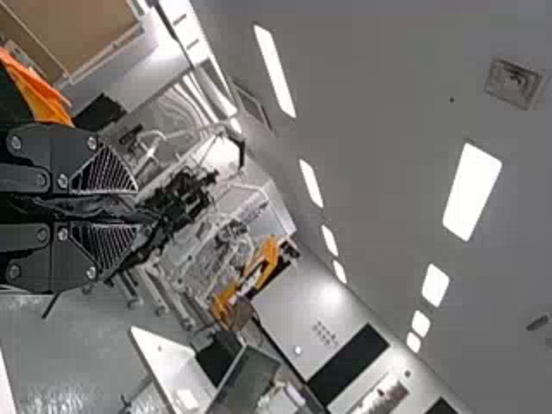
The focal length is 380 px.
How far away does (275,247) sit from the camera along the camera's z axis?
251.98 inches

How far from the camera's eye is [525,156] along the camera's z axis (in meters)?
2.343

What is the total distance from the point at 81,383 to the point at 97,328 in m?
0.611

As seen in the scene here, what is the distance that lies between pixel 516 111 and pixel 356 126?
5.543 ft

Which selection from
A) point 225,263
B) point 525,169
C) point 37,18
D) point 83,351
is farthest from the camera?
point 225,263

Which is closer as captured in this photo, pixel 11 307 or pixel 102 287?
pixel 11 307

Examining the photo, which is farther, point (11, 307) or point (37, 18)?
point (37, 18)

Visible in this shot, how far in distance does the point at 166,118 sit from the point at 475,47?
12.085 feet

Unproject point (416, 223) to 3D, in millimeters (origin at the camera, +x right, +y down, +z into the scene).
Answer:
(1517, 177, 4158)

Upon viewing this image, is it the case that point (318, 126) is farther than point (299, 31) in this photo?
Yes

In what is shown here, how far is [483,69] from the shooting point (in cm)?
213.5

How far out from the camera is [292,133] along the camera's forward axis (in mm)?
5294

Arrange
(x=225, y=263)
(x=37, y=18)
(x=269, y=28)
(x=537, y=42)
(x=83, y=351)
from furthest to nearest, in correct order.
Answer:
1. (x=225, y=263)
2. (x=269, y=28)
3. (x=37, y=18)
4. (x=83, y=351)
5. (x=537, y=42)

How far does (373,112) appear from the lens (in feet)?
10.937

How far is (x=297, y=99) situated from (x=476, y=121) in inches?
90.68

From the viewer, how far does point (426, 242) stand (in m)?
4.303

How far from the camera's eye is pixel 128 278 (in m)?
3.594

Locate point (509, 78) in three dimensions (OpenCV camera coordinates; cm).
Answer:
(121.7, -67.3, 201.4)

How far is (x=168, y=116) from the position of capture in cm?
476.3

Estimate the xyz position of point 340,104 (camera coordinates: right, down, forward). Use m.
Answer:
(0.621, -0.999, 3.674)

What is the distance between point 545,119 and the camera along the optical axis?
2057mm

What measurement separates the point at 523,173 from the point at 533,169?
77mm

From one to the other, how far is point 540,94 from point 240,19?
312.6cm
